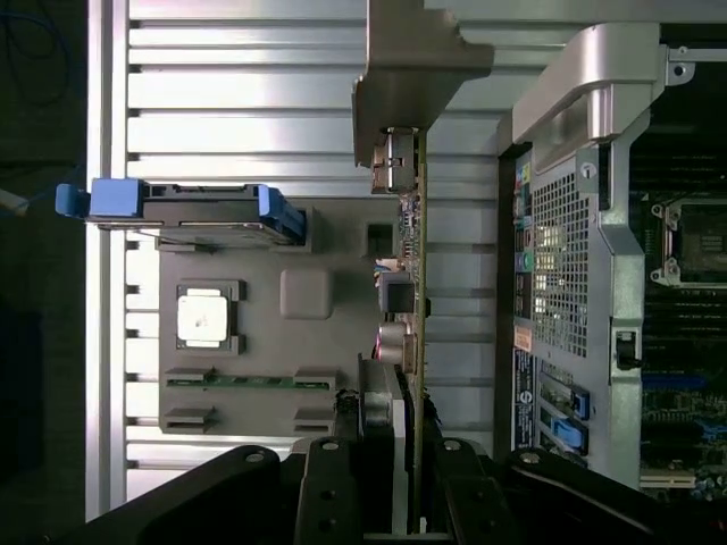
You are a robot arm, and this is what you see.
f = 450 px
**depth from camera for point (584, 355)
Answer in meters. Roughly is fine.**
Around 0.26 m.

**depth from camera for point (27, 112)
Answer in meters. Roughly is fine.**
Around 1.44 m.

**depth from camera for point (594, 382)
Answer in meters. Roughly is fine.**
Around 0.24 m.

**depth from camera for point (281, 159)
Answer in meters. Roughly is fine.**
Around 0.40 m.

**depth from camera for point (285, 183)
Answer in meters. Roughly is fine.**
Around 0.40 m.

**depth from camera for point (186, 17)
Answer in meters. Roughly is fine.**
Around 0.40 m.

